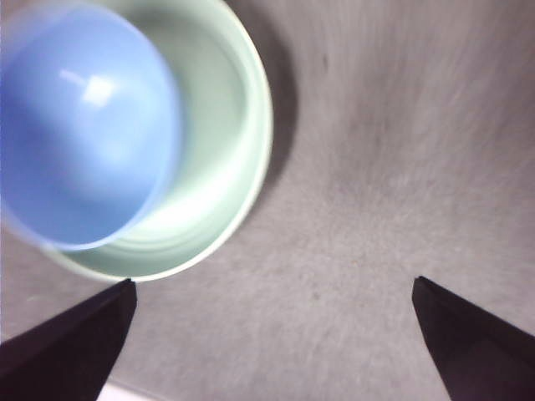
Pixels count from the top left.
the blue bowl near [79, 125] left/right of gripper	Left.
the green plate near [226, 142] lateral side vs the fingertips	Left.
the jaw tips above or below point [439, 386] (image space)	Above.
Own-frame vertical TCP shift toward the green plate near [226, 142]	Up.
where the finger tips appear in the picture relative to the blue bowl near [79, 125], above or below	Below.
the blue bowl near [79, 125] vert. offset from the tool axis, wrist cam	2cm up.
